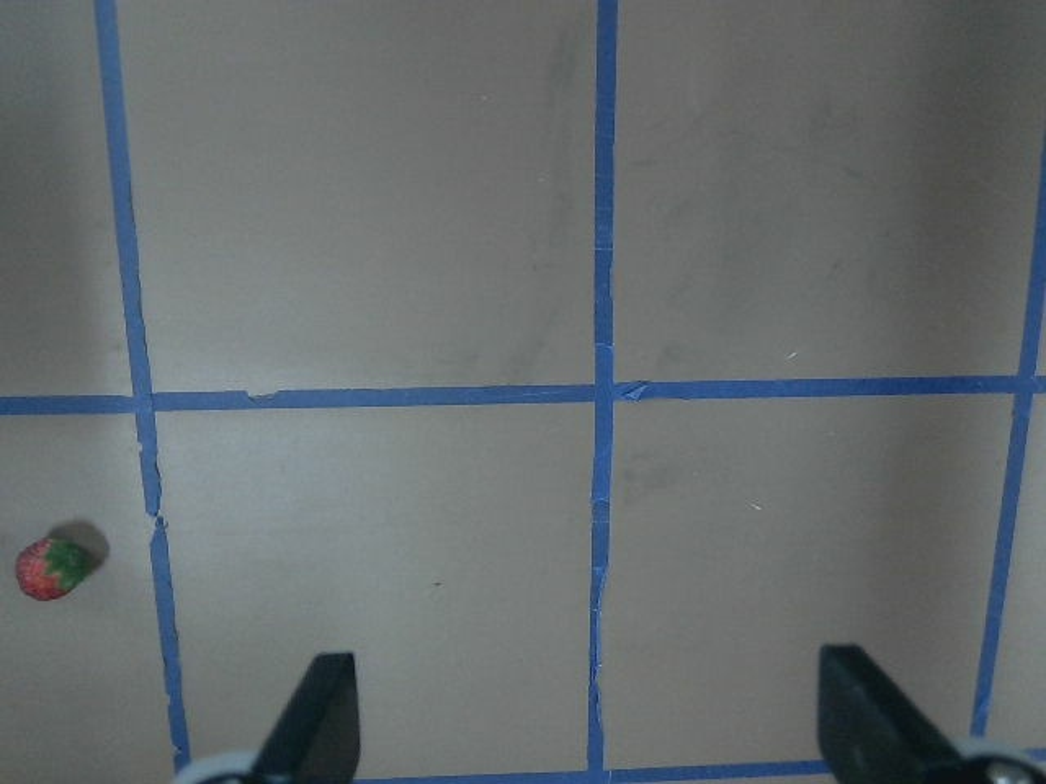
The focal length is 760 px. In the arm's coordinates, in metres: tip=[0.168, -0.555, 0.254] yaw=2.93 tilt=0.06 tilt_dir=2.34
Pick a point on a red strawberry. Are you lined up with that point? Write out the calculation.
Red strawberry: at (53, 564)
Where the gripper would land: (527, 437)
Offset right in the image ≈ -0.244 m
Offset up in the image ≈ -0.053 m
Image right, in the arm's axes = (cos(yaw), sin(yaw)) = (cos(2.93), sin(2.93)) = (-0.978, 0.210)
Image up, in the arm's axes = (-sin(yaw), cos(yaw)) = (-0.210, -0.978)
Move = offset right × image right + offset up × image up = -0.244 × (-0.978, 0.210) + (-0.053) × (-0.210, -0.978) = (0.250, 0.001) m
Target = tip + move = (0.168, -0.555) + (0.250, 0.001) = (0.418, -0.554) m
Distance to move = √(0.250² + 0.001²) = 0.250 m
Lined up (within 0.02 m)? 0.250 ≥ 0.02, so no
